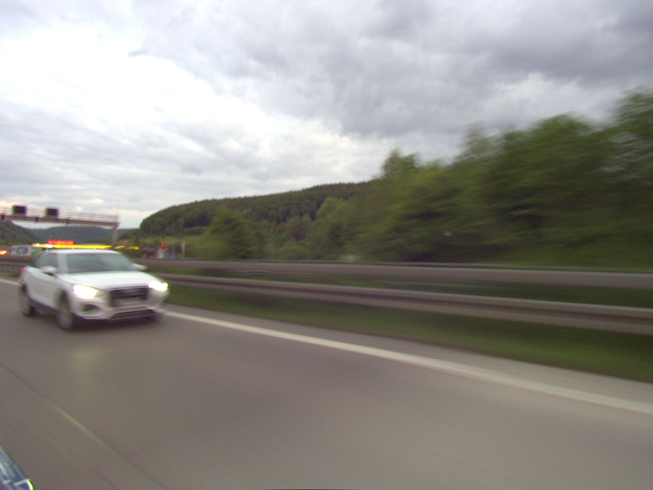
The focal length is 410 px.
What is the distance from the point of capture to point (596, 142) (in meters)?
34.3

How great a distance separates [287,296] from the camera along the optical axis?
1027cm

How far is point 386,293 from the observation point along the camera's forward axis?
24.2 ft

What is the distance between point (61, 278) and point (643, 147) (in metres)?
38.6

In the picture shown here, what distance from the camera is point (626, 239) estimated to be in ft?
92.1

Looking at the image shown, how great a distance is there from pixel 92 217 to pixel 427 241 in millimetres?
48744

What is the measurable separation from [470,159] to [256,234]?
41.5 m

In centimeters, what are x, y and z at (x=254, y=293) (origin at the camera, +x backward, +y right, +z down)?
(-1070, -192, 125)

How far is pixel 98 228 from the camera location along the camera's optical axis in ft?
196

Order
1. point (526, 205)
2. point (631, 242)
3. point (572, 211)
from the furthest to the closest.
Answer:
point (526, 205) > point (572, 211) > point (631, 242)

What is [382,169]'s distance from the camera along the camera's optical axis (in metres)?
74.5

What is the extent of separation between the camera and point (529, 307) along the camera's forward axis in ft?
19.1

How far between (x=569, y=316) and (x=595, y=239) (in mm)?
30366

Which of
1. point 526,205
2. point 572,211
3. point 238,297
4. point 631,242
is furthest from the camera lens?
point 526,205

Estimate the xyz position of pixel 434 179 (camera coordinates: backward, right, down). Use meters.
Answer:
(-40.40, 10.54, -6.22)

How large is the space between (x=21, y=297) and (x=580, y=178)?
37391mm

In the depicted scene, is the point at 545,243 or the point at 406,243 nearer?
the point at 545,243

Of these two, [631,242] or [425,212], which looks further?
[425,212]

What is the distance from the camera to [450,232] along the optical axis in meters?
36.8

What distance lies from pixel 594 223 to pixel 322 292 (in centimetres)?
3014

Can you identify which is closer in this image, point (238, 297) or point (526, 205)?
point (238, 297)

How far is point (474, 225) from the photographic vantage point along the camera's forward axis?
3523 centimetres

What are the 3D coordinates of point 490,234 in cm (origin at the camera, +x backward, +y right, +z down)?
(-3549, 1409, -89)
